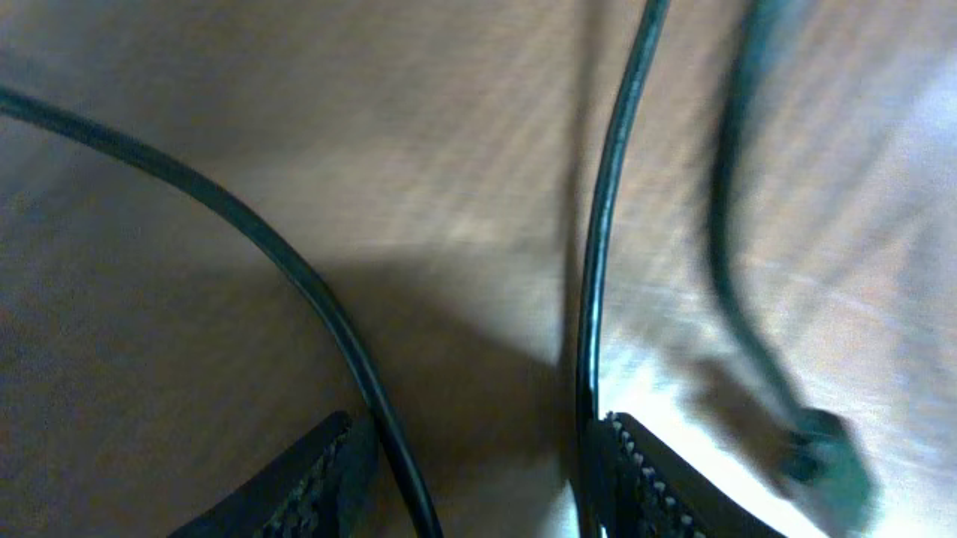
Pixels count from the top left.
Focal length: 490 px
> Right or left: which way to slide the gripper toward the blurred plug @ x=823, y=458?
Hmm, right.
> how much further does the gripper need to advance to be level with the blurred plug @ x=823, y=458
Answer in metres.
Looks like 0.006 metres.
